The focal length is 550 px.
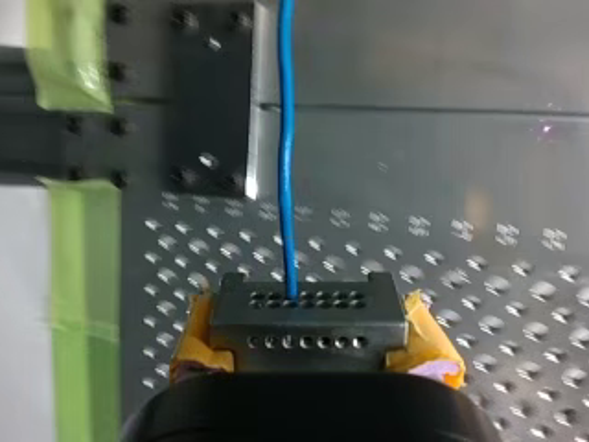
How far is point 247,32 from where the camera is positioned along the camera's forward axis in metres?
0.279

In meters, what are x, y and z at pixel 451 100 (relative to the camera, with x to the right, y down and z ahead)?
(0.072, -0.055, 0.257)

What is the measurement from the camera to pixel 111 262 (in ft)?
1.098

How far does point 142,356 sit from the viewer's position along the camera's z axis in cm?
33.8

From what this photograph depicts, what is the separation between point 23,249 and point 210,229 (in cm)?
13.6

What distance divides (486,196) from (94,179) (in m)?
0.219

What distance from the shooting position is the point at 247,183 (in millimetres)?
291

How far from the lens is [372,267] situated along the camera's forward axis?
282 millimetres

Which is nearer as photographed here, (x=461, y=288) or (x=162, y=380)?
(x=461, y=288)

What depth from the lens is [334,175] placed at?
281 millimetres

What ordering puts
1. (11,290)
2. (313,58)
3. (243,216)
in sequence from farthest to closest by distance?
(11,290) → (243,216) → (313,58)

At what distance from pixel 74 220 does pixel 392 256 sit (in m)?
0.193

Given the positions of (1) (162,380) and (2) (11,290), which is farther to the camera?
(2) (11,290)

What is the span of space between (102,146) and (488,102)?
0.211 metres

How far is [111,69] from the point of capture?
12.30 inches

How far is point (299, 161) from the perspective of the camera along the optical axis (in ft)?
0.938

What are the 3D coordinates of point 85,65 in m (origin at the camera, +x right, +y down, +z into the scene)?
(-0.116, -0.087, 0.314)

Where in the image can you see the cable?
[286,166]
